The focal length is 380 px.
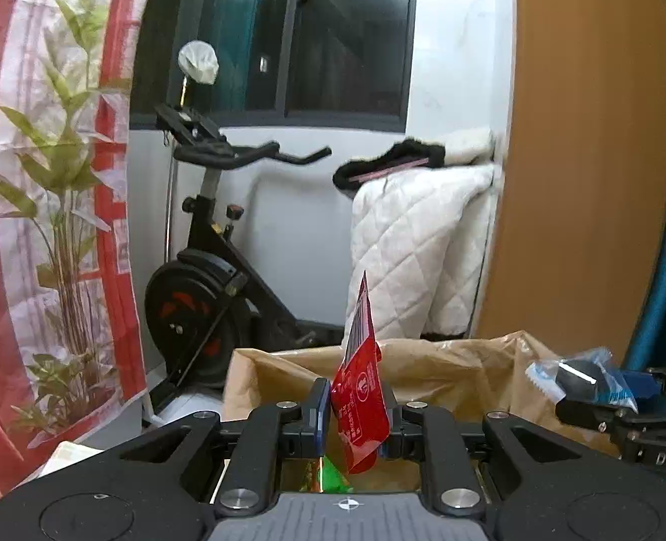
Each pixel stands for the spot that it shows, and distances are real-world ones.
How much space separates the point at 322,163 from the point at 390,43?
1.787ft

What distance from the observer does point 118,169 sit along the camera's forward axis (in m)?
0.853

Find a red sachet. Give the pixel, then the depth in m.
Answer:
(360, 402), 0.111 m

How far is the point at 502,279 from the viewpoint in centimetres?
58.2

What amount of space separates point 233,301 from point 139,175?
67.1 cm

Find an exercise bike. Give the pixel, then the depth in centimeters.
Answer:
(207, 286), 116.8 centimeters

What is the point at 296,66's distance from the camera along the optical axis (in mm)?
1399

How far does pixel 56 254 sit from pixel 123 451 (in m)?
0.884

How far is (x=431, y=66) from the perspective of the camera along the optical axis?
1079 mm

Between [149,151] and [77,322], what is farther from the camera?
[149,151]

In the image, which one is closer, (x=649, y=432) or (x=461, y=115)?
(x=649, y=432)

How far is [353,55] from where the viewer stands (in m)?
1.297

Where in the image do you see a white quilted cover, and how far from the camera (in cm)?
(418,246), 74.0 cm

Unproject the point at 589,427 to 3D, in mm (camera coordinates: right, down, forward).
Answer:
(131, 78, 148)

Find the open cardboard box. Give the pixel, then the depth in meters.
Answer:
(458,362), 0.343 meters

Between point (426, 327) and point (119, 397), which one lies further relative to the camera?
point (119, 397)

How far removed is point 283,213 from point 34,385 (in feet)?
3.358

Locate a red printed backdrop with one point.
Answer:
(31, 161)

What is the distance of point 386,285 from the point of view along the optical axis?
777 mm

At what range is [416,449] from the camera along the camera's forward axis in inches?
3.71

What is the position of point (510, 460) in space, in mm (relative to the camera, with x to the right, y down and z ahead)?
(37, 39, 65)

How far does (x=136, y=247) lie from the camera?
1363 millimetres
